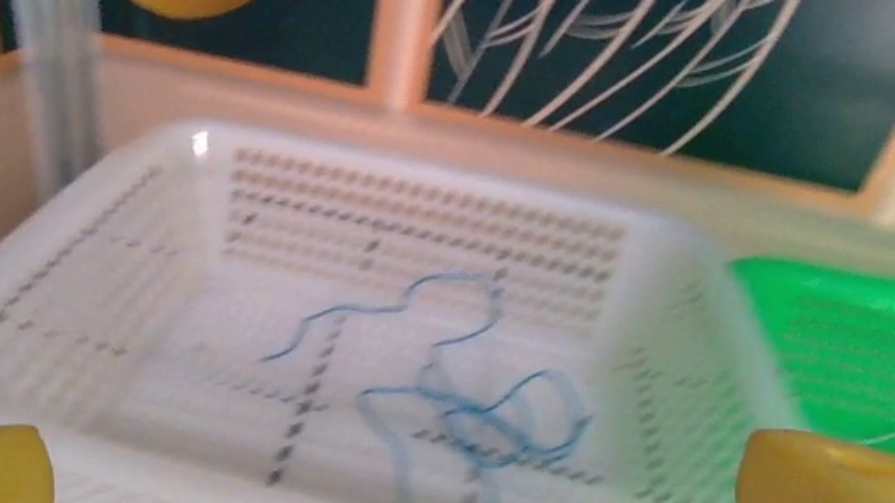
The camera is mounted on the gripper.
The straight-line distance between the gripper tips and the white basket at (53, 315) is 29 cm.
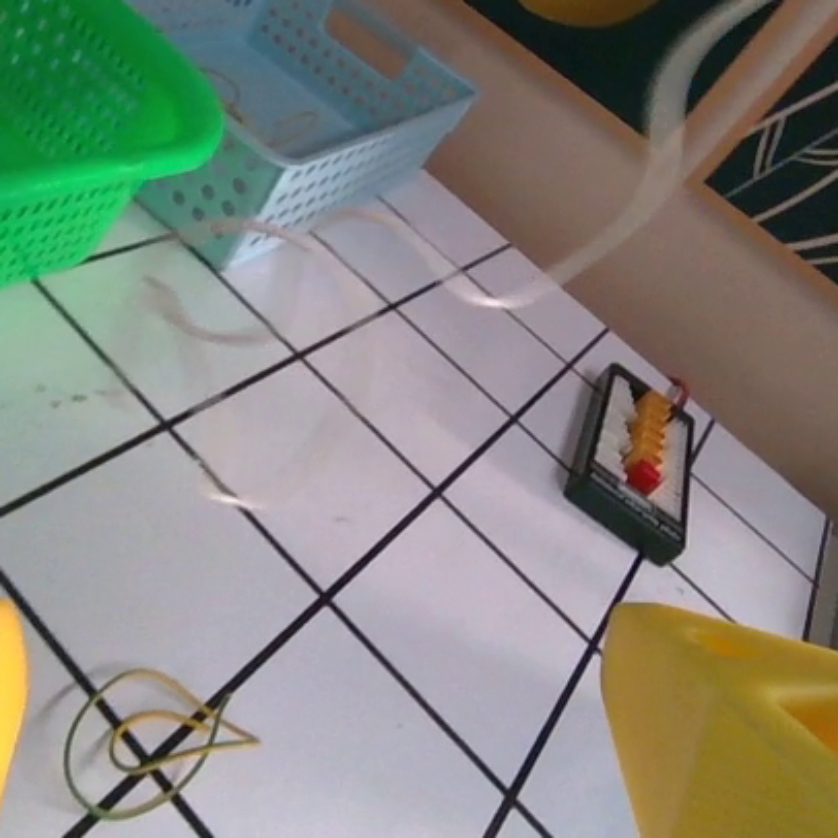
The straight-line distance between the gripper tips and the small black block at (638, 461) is 42 cm.
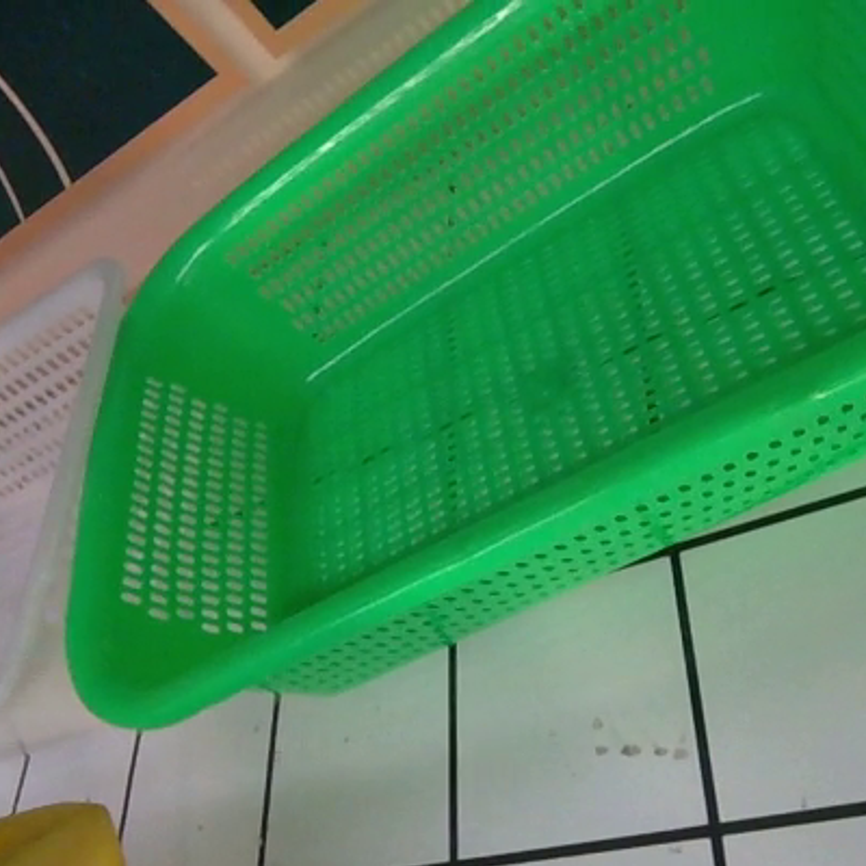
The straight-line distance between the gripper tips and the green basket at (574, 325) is 32 cm.
